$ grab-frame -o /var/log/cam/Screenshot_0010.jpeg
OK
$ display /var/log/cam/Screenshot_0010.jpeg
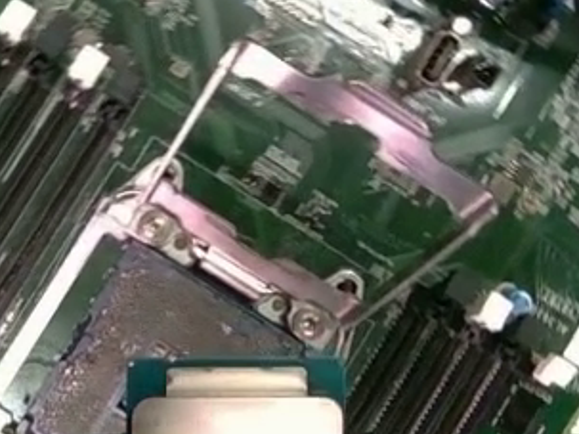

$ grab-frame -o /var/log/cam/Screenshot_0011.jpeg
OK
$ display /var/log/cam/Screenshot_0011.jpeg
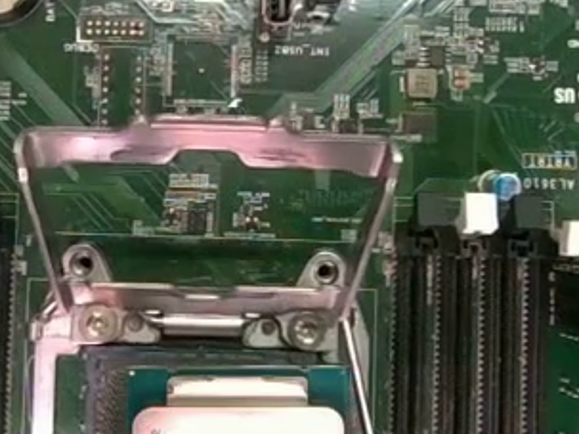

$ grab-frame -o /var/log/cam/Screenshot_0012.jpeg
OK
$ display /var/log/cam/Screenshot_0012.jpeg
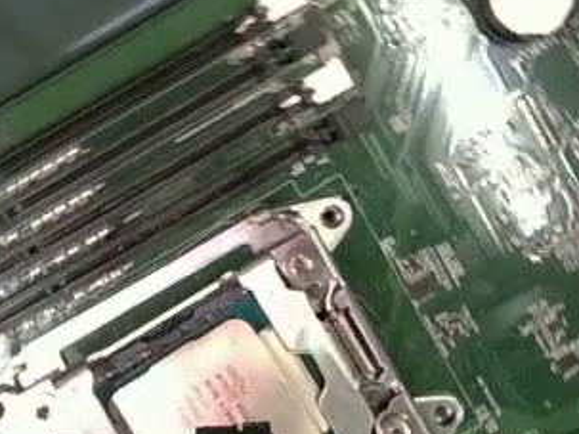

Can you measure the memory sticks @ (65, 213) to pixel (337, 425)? ~3.2 inches
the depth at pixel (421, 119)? ~7.4 inches
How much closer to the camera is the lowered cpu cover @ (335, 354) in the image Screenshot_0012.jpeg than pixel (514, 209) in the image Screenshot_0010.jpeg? 1.1 inches
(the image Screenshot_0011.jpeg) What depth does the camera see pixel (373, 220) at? ~7.1 inches
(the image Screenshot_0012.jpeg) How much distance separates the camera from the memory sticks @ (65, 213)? ~6.9 inches
